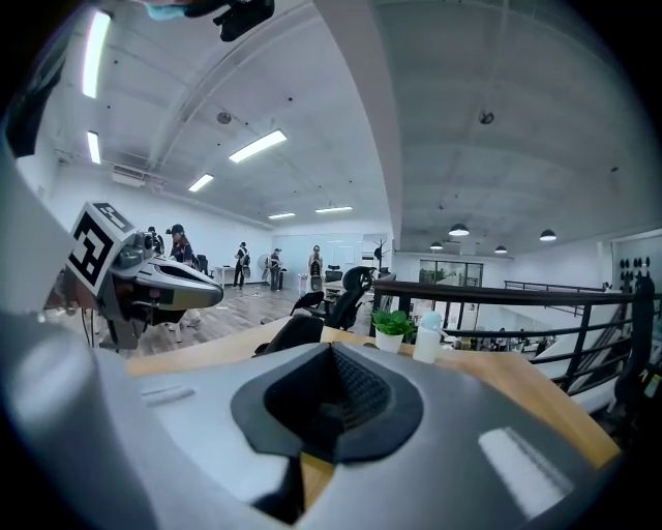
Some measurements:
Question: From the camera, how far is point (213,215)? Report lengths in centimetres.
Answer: 488.0 cm

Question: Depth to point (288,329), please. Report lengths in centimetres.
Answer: 30.3 cm

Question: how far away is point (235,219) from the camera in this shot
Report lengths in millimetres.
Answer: 5575 mm

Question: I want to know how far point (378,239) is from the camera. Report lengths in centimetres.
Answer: 549.9 cm

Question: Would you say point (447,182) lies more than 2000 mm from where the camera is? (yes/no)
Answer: Yes

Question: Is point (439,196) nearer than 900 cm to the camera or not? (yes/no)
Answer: Yes

